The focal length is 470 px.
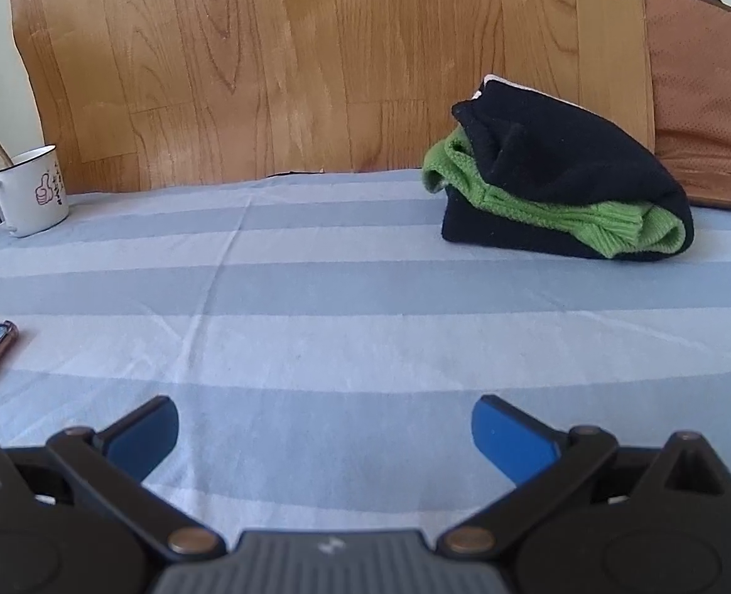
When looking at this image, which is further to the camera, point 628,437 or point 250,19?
point 250,19

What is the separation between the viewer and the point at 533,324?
9.78 inches

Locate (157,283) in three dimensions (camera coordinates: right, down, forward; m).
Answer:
(-0.150, -0.009, 0.313)

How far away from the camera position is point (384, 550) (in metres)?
0.058

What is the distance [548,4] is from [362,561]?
21.38 inches

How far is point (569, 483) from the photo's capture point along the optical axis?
2.93 inches

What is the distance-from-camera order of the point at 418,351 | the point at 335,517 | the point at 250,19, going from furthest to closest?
1. the point at 250,19
2. the point at 418,351
3. the point at 335,517

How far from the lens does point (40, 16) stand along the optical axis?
39.6cm

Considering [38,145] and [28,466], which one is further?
[38,145]

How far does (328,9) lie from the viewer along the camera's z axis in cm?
43.1

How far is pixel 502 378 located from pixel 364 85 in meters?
0.383

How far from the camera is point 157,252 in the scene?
1.168ft

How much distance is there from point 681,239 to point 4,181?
63.9 centimetres

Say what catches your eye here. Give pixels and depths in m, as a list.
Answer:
- layers (564, 181): 0.278 m
- striped grey sheet (319, 299): 0.284 m
- wood-pattern sheet (319, 17): 0.437 m
- white enamel mug (27, 193): 0.407 m

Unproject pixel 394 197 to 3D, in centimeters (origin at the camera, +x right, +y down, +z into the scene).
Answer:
(2.8, -9.2, 42.5)

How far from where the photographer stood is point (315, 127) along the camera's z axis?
0.503 metres

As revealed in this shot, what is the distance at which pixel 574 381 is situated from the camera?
208mm

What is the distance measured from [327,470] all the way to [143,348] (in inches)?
5.53
